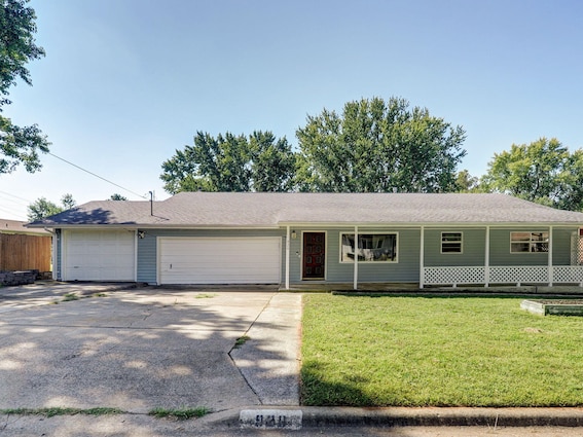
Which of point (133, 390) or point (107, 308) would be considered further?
point (107, 308)

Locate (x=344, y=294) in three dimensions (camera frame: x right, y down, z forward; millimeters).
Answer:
(1719, 2434, 10572)

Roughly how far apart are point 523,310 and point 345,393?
697cm

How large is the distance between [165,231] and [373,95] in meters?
24.2

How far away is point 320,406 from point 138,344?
327cm

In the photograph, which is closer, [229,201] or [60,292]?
[60,292]

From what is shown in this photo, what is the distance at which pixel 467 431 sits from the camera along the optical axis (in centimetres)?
298

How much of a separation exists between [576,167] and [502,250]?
88.5ft

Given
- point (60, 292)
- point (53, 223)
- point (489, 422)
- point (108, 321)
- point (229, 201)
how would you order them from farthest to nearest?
point (229, 201), point (53, 223), point (60, 292), point (108, 321), point (489, 422)

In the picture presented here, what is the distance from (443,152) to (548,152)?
1162 cm

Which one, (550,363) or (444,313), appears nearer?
(550,363)

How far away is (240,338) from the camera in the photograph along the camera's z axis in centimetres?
548

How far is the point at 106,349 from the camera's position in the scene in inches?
194

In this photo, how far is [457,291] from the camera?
36.1ft

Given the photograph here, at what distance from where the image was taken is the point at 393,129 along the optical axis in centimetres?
2818

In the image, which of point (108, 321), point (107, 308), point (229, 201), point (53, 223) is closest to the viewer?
point (108, 321)

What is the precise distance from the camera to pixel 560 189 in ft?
105

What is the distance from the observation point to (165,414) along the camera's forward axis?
125 inches

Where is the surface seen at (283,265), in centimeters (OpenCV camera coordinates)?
(-31, 180, 1266)

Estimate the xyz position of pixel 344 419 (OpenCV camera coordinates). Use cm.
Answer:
(50, 188, 309)

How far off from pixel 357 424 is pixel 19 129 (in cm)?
2011

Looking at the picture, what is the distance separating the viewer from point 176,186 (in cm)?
3408

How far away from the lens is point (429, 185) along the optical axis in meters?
29.4
